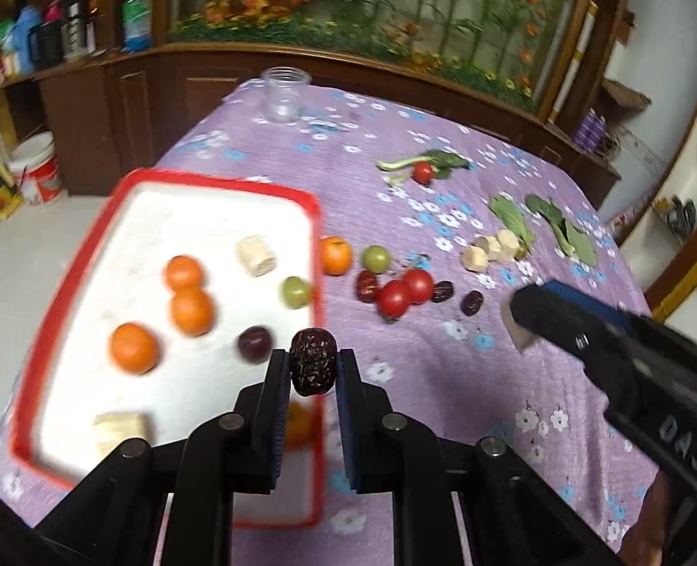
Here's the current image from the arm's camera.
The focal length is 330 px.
How far does the camera sit from the surface at [408, 336] in centimeters? No need to be exact.

Around 28 cm

How far off is the surface at [327, 204] from whoever took this picture in centimeters? No need to be exact.

Around 37 cm

From this vantage point, how far off is the surface at [452, 295] in centimeters? No need to be exact.

Around 32 cm

Need depth of the surface at [328, 192] from the camera. In centimeters, please. No need to be exact.

Around 39 cm

Camera distance of the surface at [370, 35] in centimeters? No need to be exact.

Around 107 cm

Can you tell how far the surface at [462, 39] is from the camera in centimeters? No need to be exact.

Around 109 cm

